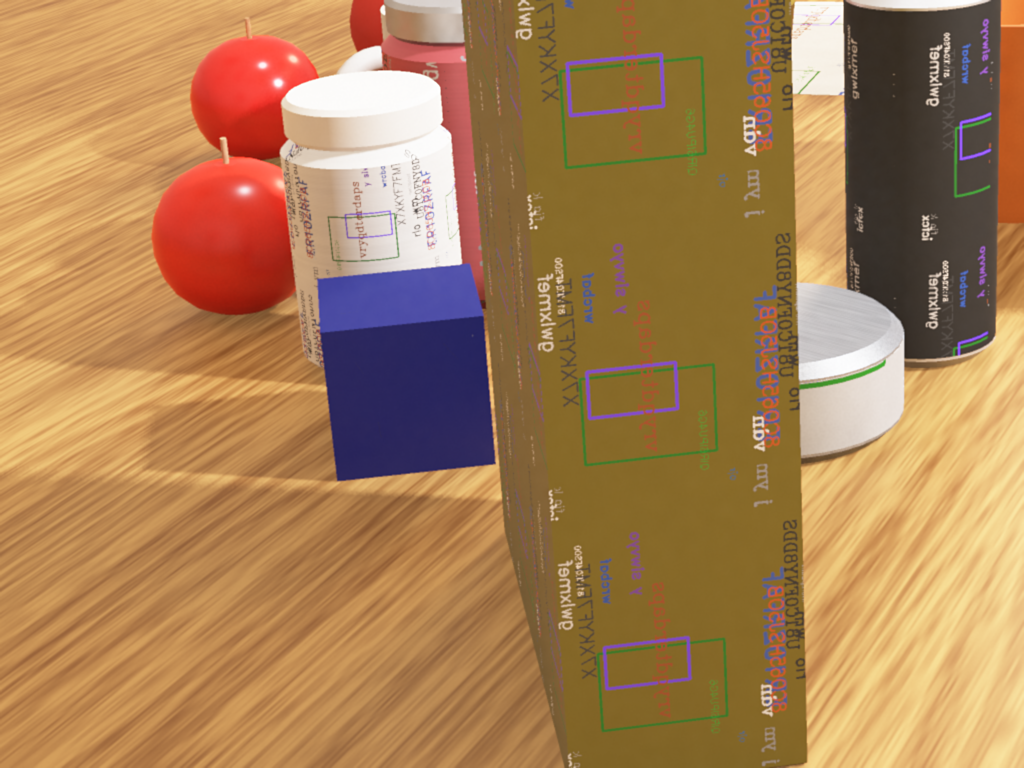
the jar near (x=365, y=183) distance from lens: 73.8 cm
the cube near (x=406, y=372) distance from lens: 68.3 cm
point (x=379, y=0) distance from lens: 114.3 cm
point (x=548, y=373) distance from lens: 47.4 cm
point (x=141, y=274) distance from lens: 90.6 cm
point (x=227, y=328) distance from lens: 83.7 cm
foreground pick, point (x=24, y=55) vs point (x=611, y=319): Point (x=611, y=319)
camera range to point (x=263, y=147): 103.5 cm
